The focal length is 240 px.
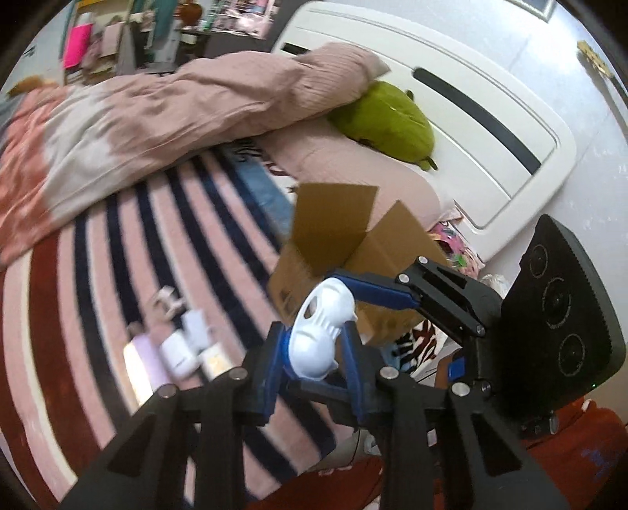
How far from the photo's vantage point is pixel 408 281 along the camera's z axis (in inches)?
5.56

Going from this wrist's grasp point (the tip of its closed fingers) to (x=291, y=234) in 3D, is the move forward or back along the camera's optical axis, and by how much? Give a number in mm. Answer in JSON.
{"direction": "forward", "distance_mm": 145}

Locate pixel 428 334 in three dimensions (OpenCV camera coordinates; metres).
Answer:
(0.225, 0.134, 0.419)

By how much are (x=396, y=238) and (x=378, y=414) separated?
28.5 cm

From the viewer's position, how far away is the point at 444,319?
0.429 feet

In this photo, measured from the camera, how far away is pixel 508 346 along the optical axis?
0.311 feet

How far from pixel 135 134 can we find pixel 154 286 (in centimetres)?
28.2

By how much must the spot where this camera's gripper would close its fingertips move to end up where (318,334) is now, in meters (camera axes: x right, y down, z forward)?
(0.003, -0.001, -0.018)

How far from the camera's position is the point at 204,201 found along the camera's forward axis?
415mm

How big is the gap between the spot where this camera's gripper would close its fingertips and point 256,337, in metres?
0.20

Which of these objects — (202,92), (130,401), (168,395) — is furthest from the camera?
(202,92)

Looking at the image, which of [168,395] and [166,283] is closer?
[168,395]

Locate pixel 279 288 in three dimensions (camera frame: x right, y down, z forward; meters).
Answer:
(-0.044, 0.031, 0.321)

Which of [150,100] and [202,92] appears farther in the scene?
[202,92]

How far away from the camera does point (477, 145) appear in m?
0.55

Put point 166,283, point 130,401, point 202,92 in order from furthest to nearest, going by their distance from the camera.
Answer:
point 202,92 → point 166,283 → point 130,401

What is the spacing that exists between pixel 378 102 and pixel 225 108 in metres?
0.43

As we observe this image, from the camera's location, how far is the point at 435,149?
2.132 feet

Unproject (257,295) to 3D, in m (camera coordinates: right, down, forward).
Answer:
(-0.081, 0.045, 0.345)

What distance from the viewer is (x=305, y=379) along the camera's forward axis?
0.10 m

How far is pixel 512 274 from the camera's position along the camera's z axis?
2.033ft

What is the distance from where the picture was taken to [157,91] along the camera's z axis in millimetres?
309

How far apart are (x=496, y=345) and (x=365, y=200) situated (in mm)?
253

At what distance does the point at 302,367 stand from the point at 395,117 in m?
0.69

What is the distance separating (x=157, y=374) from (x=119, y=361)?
0.07 metres

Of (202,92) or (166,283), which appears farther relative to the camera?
(202,92)

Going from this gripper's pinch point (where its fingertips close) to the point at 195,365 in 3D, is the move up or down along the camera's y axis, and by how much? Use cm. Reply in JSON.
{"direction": "down", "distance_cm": 8.2}
